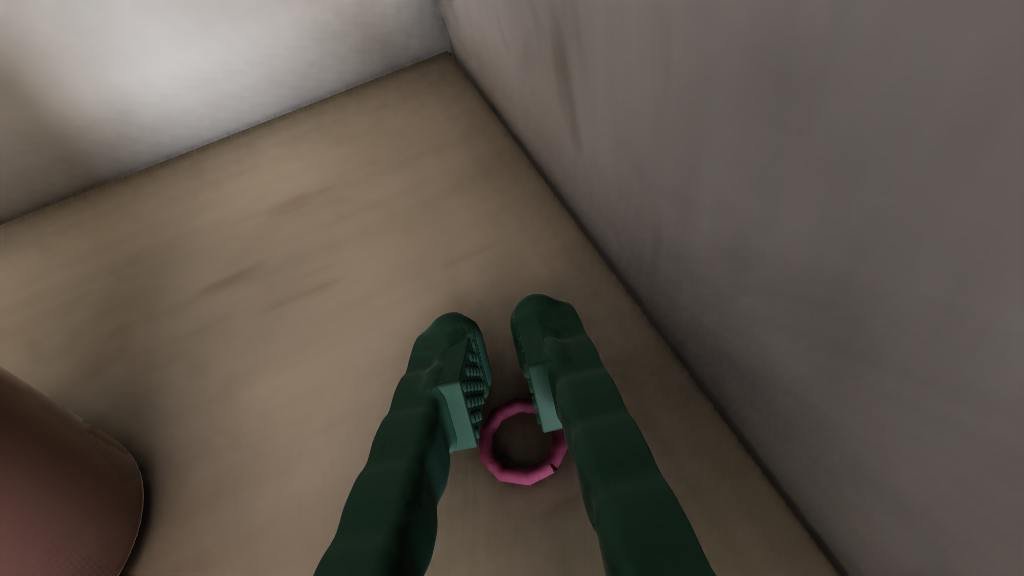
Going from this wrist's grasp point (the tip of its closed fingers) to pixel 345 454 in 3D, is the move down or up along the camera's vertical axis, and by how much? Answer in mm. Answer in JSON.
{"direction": "down", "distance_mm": 32}

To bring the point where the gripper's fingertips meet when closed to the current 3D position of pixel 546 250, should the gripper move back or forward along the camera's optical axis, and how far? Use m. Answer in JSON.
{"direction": "forward", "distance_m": 0.041}

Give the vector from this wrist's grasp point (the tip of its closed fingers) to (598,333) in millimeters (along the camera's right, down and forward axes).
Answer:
(31, -3, 16)

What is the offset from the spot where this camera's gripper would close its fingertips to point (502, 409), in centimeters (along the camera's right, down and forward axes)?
(0.0, 1.8, 0.1)

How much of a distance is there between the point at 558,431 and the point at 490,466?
0.021 m

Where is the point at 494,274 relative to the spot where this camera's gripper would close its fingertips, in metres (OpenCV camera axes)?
(-0.003, -0.022, 0.038)

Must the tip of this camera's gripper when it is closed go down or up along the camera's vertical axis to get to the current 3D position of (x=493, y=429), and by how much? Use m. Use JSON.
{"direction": "down", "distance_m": 0.023}

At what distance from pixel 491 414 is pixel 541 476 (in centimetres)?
2.3

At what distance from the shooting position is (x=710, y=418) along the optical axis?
0.544 feet

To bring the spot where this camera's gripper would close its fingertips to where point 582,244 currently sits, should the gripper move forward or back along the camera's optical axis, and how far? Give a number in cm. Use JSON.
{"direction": "forward", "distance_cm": 4.0}

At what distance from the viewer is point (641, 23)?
0.120m

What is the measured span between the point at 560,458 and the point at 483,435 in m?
0.023

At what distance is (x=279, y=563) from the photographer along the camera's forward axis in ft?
0.528

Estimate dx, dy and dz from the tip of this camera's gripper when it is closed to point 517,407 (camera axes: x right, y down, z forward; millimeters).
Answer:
(5, 18, 1)

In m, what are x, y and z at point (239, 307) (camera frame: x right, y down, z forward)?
(-0.101, 0.007, 0.221)

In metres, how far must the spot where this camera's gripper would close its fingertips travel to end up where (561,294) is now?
0.037

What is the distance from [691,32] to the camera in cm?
10.5

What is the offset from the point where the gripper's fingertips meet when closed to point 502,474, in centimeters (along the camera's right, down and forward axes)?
(0.1, 3.3, -1.1)

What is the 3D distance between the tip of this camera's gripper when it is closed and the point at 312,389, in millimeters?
67

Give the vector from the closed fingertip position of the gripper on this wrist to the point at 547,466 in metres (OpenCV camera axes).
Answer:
(0.013, 0.031, -0.012)
